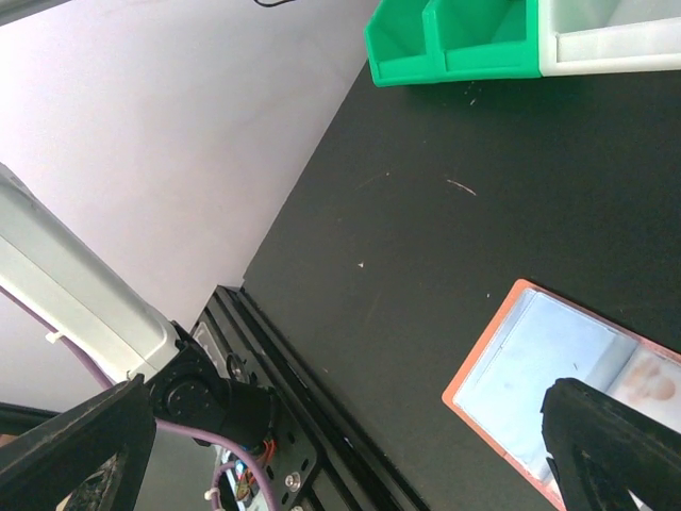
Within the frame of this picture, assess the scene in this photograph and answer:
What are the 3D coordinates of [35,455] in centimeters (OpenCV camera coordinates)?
(-4.5, 2.9, 6.1)

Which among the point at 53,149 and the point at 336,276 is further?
the point at 53,149

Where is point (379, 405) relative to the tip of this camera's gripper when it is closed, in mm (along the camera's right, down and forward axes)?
(33, 91, 252)

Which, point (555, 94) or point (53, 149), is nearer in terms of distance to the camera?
point (555, 94)

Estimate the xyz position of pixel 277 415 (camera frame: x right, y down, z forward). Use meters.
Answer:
(-0.058, 0.157, 0.412)

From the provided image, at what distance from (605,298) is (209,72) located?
570 mm

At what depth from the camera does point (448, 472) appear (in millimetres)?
280

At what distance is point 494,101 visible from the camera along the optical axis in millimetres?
396

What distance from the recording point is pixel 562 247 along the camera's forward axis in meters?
0.29

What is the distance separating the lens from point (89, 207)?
575mm

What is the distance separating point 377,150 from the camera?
51.5 cm

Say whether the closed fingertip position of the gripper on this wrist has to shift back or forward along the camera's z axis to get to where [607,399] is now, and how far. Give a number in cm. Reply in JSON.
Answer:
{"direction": "back", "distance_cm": 1.9}

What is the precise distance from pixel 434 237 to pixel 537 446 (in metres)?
0.19

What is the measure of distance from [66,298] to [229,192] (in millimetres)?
384

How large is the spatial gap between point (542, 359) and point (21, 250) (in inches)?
13.74

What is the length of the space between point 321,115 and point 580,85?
44.0cm

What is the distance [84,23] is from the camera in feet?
1.68

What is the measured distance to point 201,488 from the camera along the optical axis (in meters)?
0.49

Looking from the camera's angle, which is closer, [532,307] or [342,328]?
[532,307]

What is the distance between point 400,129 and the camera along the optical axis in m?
0.49

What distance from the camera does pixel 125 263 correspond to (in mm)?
619

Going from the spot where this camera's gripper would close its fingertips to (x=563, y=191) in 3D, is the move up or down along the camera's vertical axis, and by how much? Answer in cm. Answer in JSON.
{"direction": "up", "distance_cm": 8.2}

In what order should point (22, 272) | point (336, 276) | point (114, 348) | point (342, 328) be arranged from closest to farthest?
point (22, 272) < point (114, 348) < point (342, 328) < point (336, 276)

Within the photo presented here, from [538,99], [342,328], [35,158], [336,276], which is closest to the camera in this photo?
[538,99]

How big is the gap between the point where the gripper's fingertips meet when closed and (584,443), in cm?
4.8

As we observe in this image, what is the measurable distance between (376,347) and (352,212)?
18.1cm

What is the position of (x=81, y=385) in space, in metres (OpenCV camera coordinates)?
(-0.393, 0.199, 0.636)
